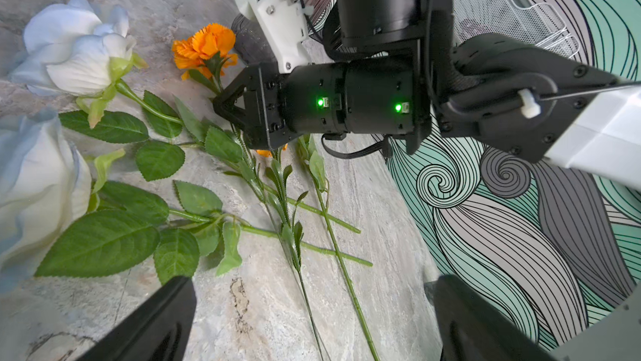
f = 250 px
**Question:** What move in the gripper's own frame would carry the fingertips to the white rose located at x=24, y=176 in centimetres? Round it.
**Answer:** left: 13, up: 2 and forward: 3

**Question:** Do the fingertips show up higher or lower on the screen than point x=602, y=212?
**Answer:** lower

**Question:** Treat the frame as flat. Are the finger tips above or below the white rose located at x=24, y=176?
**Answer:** below

